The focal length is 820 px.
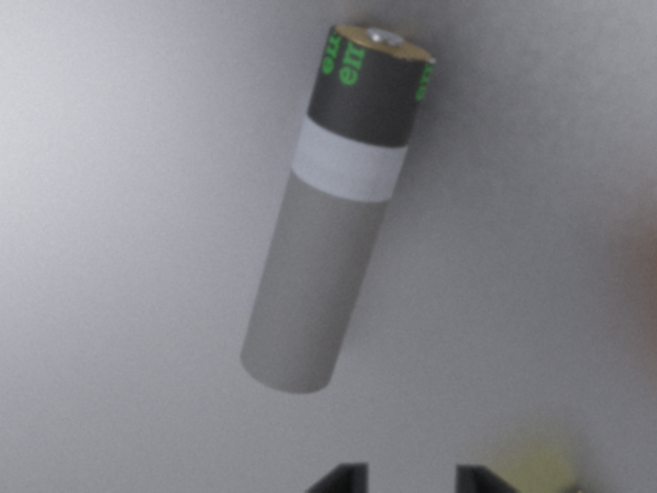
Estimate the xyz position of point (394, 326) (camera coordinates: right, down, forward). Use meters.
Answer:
(0.013, 0.016, 0.167)

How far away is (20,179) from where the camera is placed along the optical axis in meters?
0.16

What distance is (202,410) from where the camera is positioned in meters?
0.18

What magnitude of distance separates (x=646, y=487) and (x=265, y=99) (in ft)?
0.39

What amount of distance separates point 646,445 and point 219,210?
0.10 m

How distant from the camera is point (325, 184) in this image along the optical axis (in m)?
0.14

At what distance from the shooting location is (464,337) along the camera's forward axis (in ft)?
0.55

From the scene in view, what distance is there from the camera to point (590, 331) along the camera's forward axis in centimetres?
16.6

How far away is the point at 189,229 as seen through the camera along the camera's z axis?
0.525ft

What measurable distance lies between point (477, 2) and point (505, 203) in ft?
0.12

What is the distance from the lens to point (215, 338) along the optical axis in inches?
6.68

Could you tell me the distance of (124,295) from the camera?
16.6 cm

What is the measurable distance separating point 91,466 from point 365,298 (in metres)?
0.07

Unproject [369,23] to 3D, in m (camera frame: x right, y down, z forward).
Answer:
(0.007, -0.039, 0.143)

